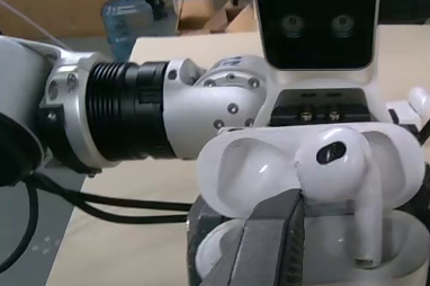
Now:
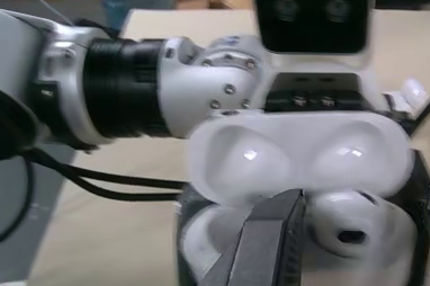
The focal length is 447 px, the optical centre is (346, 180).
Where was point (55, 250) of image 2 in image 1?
[65, 272]
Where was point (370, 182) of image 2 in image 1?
moved
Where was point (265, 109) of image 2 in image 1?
moved
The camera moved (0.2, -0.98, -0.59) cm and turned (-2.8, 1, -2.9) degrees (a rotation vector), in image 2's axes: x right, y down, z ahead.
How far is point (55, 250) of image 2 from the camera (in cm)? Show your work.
Same point in image 1: (65, 272)
Lens distortion: small
Corrected for the turn = (65, 272) rotated by (2.8, -1, 2.9) degrees = (53, 236)
Disparity in y = 236 - 250 = -14 px
Pixels from centre = 236 - 180 = 56 px
Depth = (focal length * move down - pixels from centre * move ahead) / disparity = (447 * (-0.98) - 56 * (-0.59)) / (-14) = (-438.06 - (-33.04)) / (-14) = -405.02 / (-14) = 28.9 cm
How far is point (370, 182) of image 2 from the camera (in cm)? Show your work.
Same point in image 1: it moved, so can't triangulate
Estimated depth ~ 10.7 cm
